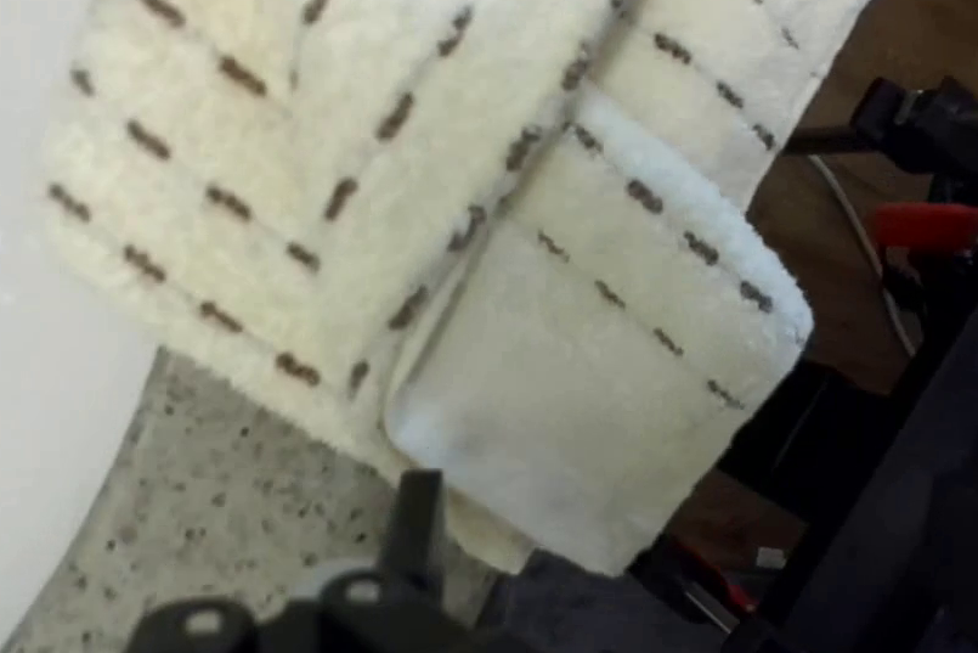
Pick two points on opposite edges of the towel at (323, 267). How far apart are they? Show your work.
Real span ≈ 15.5 cm
Endpoints: (74, 267), (780, 267)
Span in the image = 780 − 74 = 706 px
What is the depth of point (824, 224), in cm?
120.8
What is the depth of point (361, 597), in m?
0.113
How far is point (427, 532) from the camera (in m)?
0.133
